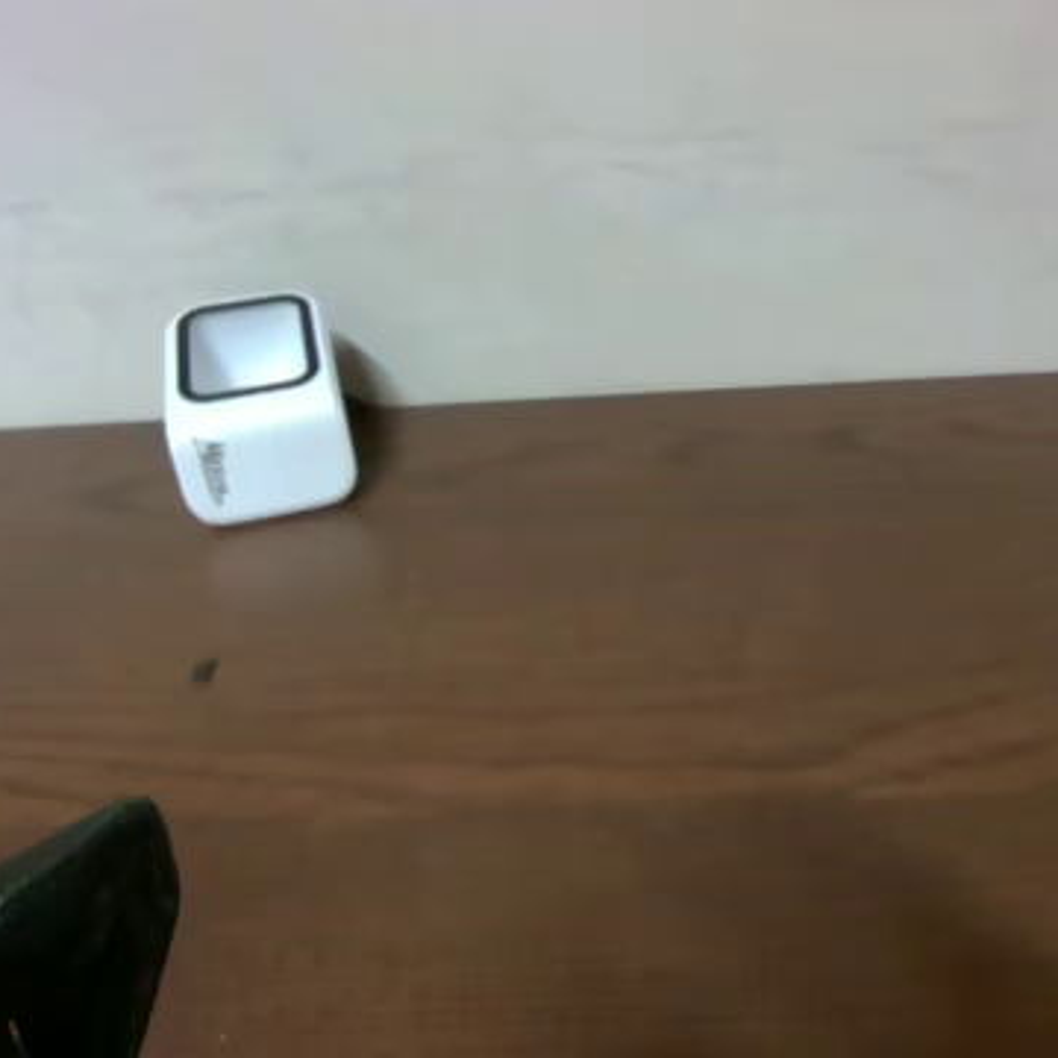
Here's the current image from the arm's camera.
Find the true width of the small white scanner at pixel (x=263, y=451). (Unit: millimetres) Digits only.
85
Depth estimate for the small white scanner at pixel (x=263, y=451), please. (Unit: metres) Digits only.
0.476
